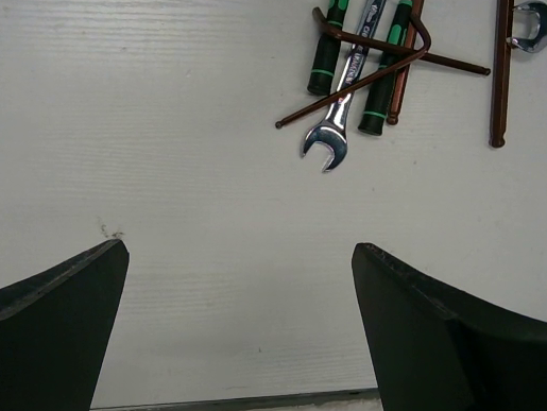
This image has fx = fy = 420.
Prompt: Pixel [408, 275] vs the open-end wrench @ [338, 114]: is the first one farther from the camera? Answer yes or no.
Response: no

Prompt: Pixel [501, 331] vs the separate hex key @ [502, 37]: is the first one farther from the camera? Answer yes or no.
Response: no

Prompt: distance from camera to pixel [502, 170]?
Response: Approximately 34.3 cm.

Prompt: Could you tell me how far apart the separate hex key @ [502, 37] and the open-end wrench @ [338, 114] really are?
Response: I'd say 14.1 cm.

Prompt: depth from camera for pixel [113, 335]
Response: The camera is 30.4 cm from pixel [113, 335].

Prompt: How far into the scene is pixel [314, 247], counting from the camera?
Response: The depth is 32.3 cm.

